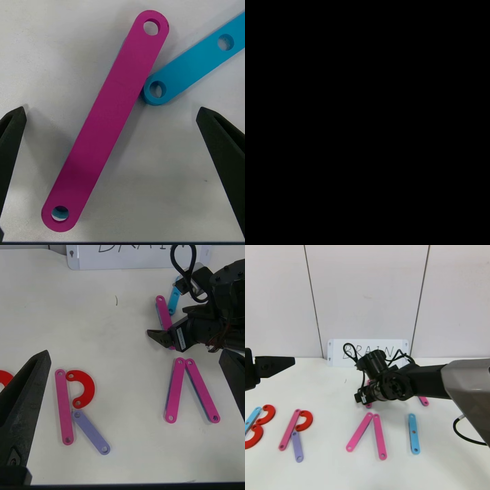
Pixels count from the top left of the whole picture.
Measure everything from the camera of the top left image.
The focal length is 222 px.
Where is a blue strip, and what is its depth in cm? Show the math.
Location: (215, 51)
Opposite edges: (213, 32), (230, 57)
Apparent span = sqrt((230 - 213)**2 + (57 - 32)**2) = 30 px
Physical span ~ 1.8 cm
Distance = focal length * physical span / apparent span = 222 * 1.8 / 30 = 13.3 cm
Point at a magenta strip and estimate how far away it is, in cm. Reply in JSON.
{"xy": [110, 119], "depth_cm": 11.9}
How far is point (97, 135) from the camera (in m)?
0.119
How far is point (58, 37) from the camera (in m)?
0.133
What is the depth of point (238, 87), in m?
0.141
